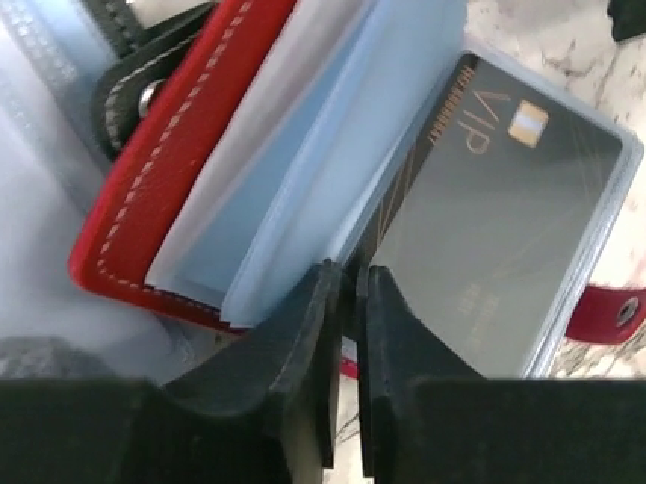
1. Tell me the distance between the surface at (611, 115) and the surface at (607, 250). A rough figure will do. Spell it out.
Fifty-six millimetres
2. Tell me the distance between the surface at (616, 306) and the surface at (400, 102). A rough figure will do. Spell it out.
Ninety-six millimetres
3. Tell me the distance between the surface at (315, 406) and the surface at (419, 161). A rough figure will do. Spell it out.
Seventy-six millimetres
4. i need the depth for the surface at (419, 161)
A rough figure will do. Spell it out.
One hundred fifty-seven millimetres
